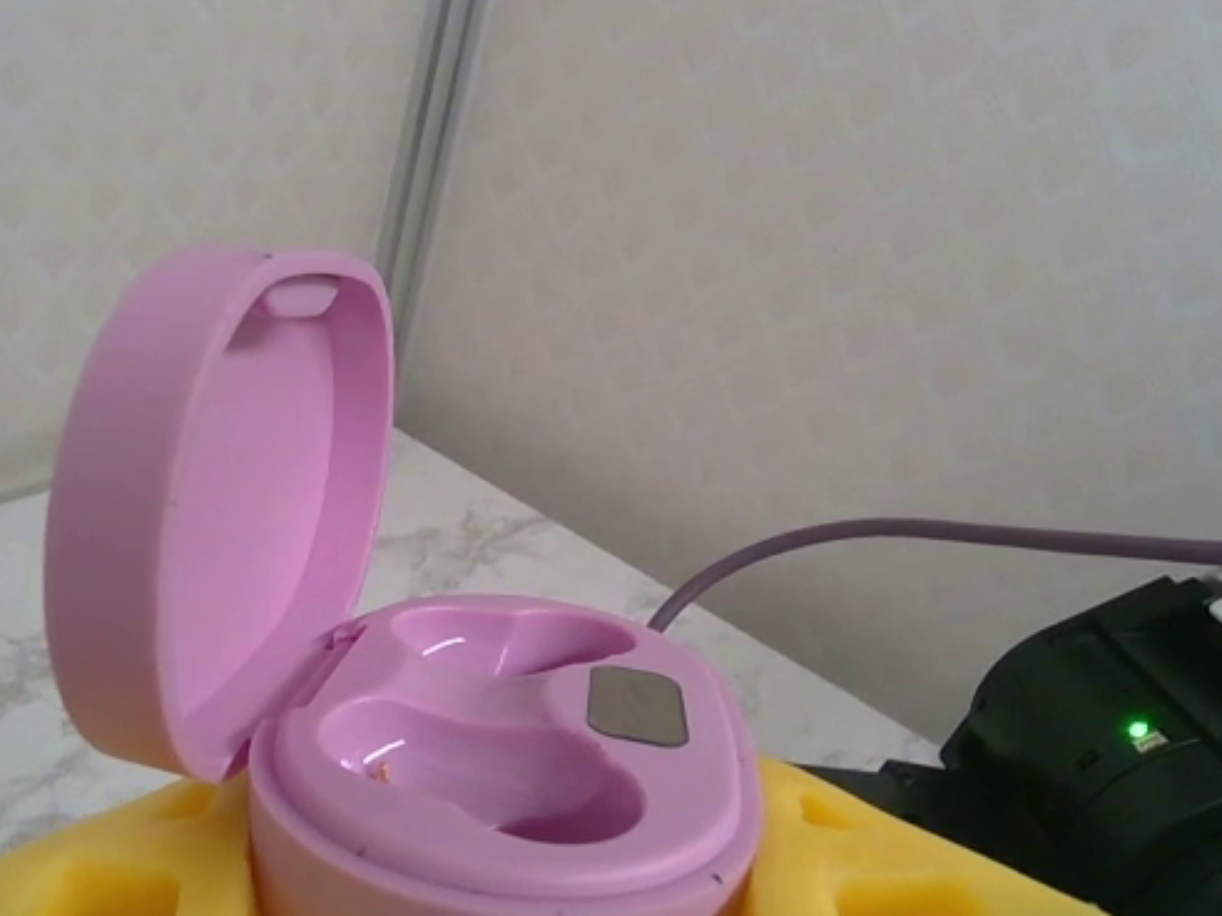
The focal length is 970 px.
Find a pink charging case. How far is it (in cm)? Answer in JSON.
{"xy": [446, 723], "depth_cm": 8.0}
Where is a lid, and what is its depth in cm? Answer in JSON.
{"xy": [227, 431], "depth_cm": 8.8}
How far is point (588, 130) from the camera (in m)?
0.79
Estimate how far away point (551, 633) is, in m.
0.10
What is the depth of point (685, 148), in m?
0.75
